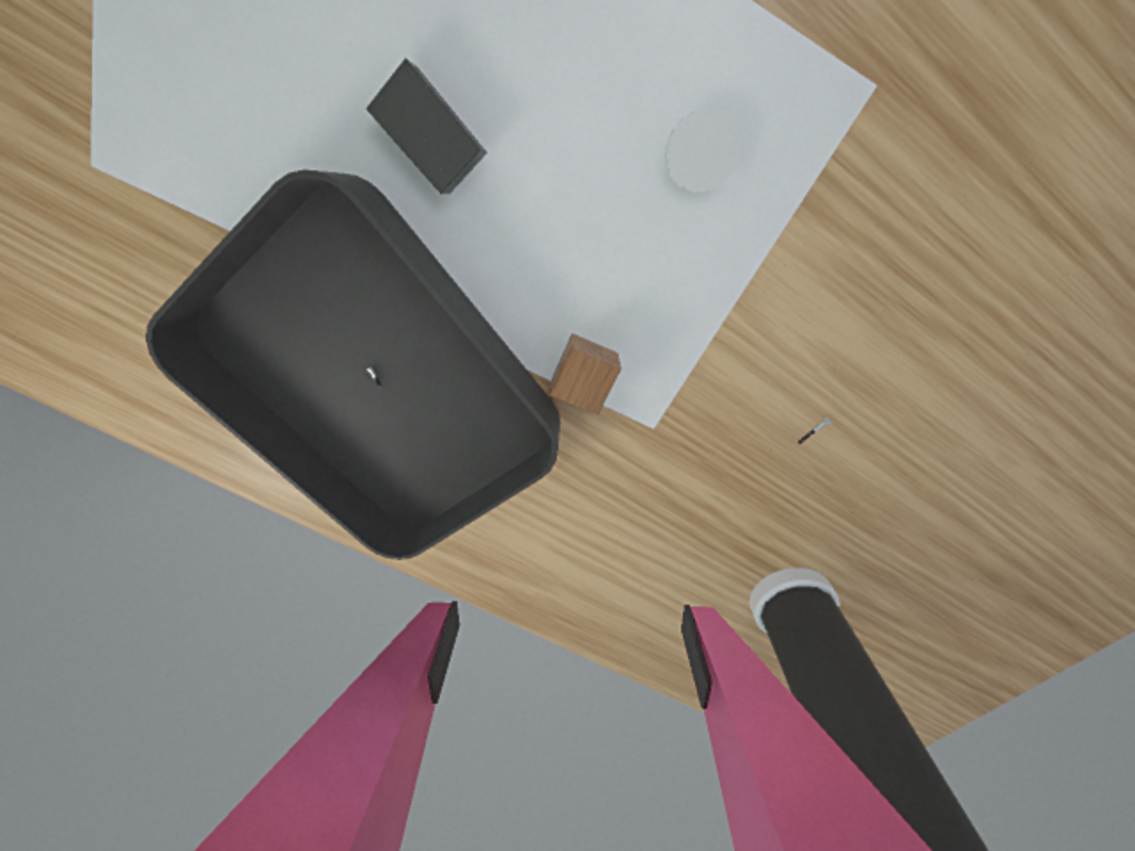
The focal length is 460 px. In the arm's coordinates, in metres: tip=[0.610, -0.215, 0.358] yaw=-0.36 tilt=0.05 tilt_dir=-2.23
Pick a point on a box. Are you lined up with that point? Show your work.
Box: at (426, 128)
Going straight down, the gripper lands at: (579, 332)
Error right in the picture: about -0.104 m
Error up in the picture: about 0.143 m
Picture right, in the arm's axes = (cos(yaw), sin(yaw)) = (cos(-0.36), sin(-0.36)) = (0.936, -0.352)
Picture up, in the arm's axes = (-sin(yaw), cos(yaw)) = (0.352, 0.936)
Move = error right * picture right + error up * picture up = -0.104 * (0.936, -0.352) + 0.143 * (0.352, 0.936) = (-0.047, 0.170) m
Target = tip + move = (0.610, -0.215) + (-0.047, 0.170) = (0.563, -0.045) m
Distance to move = sqrt((-0.047)^2 + 0.170^2) = 0.176 m
Lined up (within 0.02 m)? 0.176 >= 0.02, so no
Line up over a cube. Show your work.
Cube: at (586, 374)
Going straight down, the gripper lands at: (579, 332)
Error right in the picture: about 0.006 m
Error up in the picture: about -0.022 m
Picture right, in the arm's axes = (cos(yaw), sin(yaw)) = (cos(-0.36), sin(-0.36)) = (0.936, -0.352)
Picture up, in the arm's axes = (-sin(yaw), cos(yaw)) = (0.352, 0.936)
Move = error right * picture right + error up * picture up = 0.006 * (0.936, -0.352) + (-0.022) * (0.352, 0.936) = (-0.002, -0.023) m
Target = tip + move = (0.610, -0.215) + (-0.002, -0.023) = (0.608, -0.238) m
Distance to move = sqrt((-0.002)^2 + (-0.023)^2) = 0.023 m
Already lined up (within 0.02 m)? 0.023 >= 0.02, so no
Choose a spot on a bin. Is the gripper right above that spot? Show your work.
Bin: at (313, 350)
Going straight down, the gripper lands at: (579, 332)
Error right in the picture: about -0.233 m
Error up in the picture: about -0.019 m
Picture right, in the arm's axes = (cos(yaw), sin(yaw)) = (cos(-0.36), sin(-0.36)) = (0.936, -0.352)
Picture up, in the arm's axes = (-sin(yaw), cos(yaw)) = (0.352, 0.936)
Move = error right * picture right + error up * picture up = -0.233 * (0.936, -0.352) + (-0.019) * (0.352, 0.936) = (-0.225, 0.064) m
Target = tip + move = (0.610, -0.215) + (-0.225, 0.064) = (0.385, -0.151) m
Distance to move = sqrt((-0.225)^2 + 0.064^2) = 0.234 m
Lined up (within 0.02 m)? 0.234 >= 0.02, so no
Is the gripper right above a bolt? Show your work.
Bolt: at (814, 429)
Going straight down, the gripper lands at: (579, 332)
Error right in the picture: about 0.217 m
Error up in the picture: about -0.086 m
Picture right, in the arm's axes = (cos(yaw), sin(yaw)) = (cos(-0.36), sin(-0.36)) = (0.936, -0.352)
Picture up, in the arm's axes = (-sin(yaw), cos(yaw)) = (0.352, 0.936)
Move = error right * picture right + error up * picture up = 0.217 * (0.936, -0.352) + (-0.086) * (0.352, 0.936) = (0.173, -0.157) m
Target = tip + move = (0.610, -0.215) + (0.173, -0.157) = (0.783, -0.372) m
Distance to move = sqrt(0.173^2 + (-0.157)^2) = 0.234 m
Lined up (within 0.02 m)? 0.234 >= 0.02, so no
